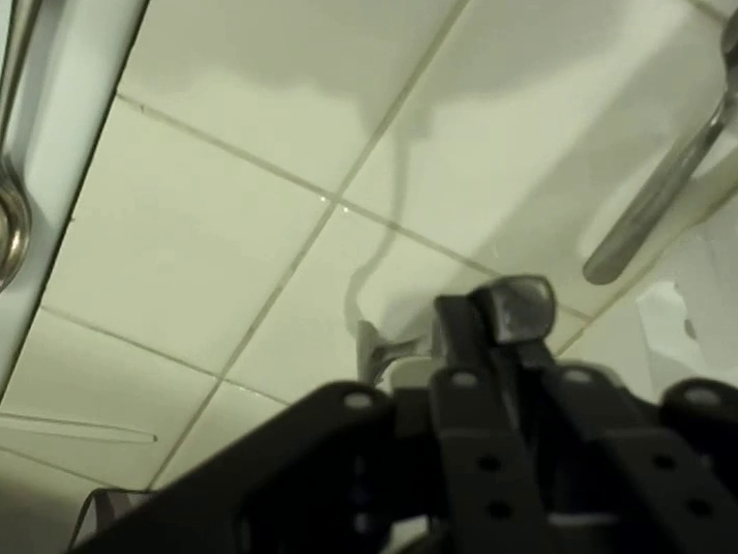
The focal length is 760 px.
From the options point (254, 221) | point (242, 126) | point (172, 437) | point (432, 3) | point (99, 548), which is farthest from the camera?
point (172, 437)

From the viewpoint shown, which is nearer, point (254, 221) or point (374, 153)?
point (374, 153)

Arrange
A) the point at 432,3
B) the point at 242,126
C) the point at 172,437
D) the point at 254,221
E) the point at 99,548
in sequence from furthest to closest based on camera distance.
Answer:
the point at 172,437 → the point at 254,221 → the point at 242,126 → the point at 432,3 → the point at 99,548

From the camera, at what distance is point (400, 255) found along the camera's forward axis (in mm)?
279

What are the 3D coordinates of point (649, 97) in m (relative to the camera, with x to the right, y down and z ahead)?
(0.085, -0.054, 0.231)

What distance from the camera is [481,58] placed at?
226 millimetres

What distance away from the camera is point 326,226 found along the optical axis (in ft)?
0.89

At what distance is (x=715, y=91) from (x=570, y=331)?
0.354 ft

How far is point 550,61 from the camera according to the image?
225mm

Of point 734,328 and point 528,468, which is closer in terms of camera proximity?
point 528,468

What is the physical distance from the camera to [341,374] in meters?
0.33

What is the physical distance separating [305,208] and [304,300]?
4.5cm

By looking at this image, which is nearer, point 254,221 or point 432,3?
point 432,3

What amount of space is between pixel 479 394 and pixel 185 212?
176 millimetres

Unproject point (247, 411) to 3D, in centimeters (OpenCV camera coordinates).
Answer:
(-5.5, 6.1, 34.5)

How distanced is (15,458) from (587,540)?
0.36 metres

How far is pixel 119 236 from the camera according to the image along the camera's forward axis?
0.28m

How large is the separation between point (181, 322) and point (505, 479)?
23.5 cm

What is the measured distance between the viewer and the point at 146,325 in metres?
0.31

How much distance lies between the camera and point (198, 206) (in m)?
0.27

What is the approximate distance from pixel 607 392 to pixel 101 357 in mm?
256

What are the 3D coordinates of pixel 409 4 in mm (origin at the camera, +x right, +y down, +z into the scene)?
(11, -78, 216)

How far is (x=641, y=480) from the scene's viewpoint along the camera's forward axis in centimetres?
9.6
